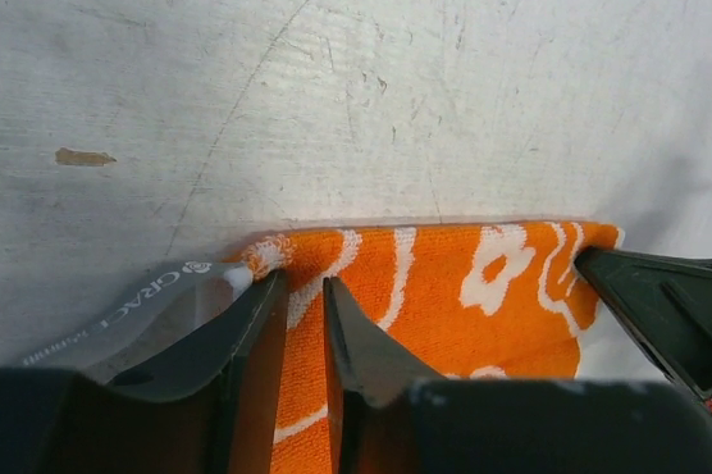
How much more forward travel do the fingers need to be level with the towel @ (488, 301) (inches)?
1.5 inches
